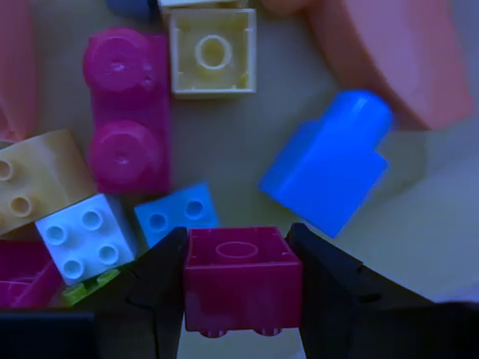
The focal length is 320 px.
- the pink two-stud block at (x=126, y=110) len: 58 millimetres.
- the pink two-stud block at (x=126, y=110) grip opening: 28 millimetres.
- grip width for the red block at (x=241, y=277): 29 millimetres.
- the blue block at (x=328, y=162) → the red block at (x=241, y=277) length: 68 millimetres.
